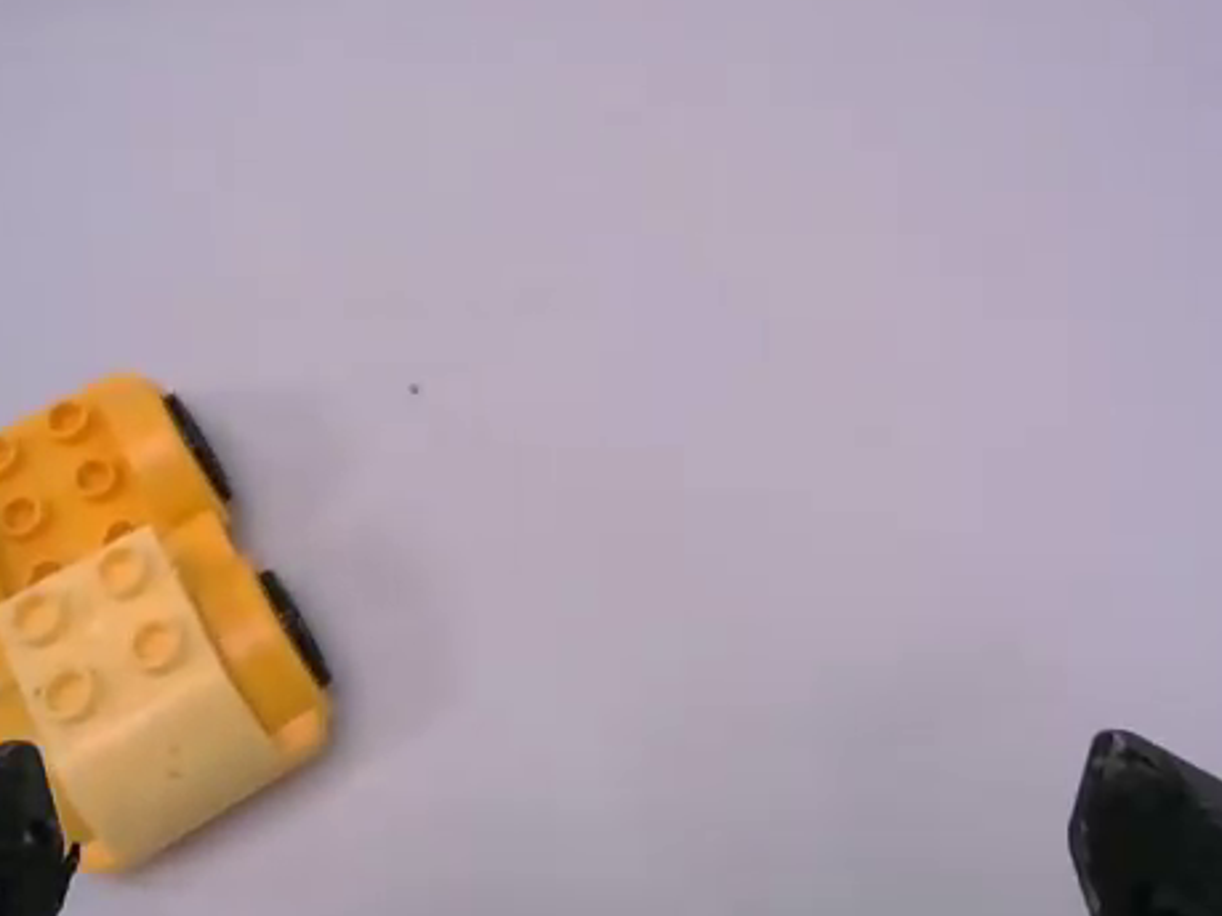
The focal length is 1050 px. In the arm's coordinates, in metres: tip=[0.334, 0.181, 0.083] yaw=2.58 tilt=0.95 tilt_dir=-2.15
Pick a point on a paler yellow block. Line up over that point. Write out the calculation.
Paler yellow block: at (134, 698)
Where the gripper would land: (555, 898)
Error right in the image ≈ -0.072 m
Error up in the image ≈ 0.029 m
Image right, in the arm's axes = (cos(yaw), sin(yaw)) = (cos(2.58), sin(2.58)) = (-0.846, 0.533)
Image up, in the arm's axes = (-sin(yaw), cos(yaw)) = (-0.533, -0.846)
Move = error right · image right + error up · image up = -0.072 · (-0.846, 0.533) + 0.029 · (-0.533, -0.846) = (0.045, -0.063) m
Target = tip + move = (0.334, 0.181) + (0.045, -0.063) = (0.379, 0.118) m
Length of the move = √(0.045² + (-0.063)²) = 0.077 m
Lined up before the move (within 0.02 m)? 0.077 ≥ 0.02, so no
